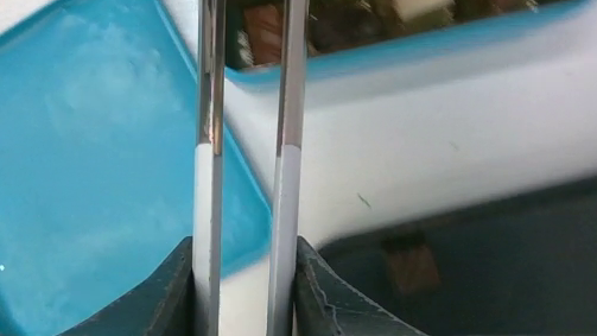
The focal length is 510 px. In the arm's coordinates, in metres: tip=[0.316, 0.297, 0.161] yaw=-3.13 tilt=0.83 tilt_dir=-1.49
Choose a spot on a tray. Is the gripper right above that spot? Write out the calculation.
Tray: pixel (43, 135)
Where the gripper would land: (266, 203)
Error right in the picture ≈ -0.136 m
Error up in the picture ≈ 0.040 m
Picture right, in the arm's axes = (cos(yaw), sin(yaw)) = (cos(-3.13), sin(-3.13)) = (-1.000, -0.012)
Picture up, in the arm's axes = (-sin(yaw), cos(yaw)) = (0.012, -1.000)
Move = error right · picture right + error up · picture up = -0.136 · (-1.000, -0.012) + 0.040 · (0.012, -1.000) = (0.136, -0.038) m
Target = tip + move = (0.316, 0.297) + (0.136, -0.038) = (0.452, 0.259) m
Length of the move = √(0.136² + (-0.038)²) = 0.141 m
Lined up (within 0.02 m)? 0.141 ≥ 0.02, so no
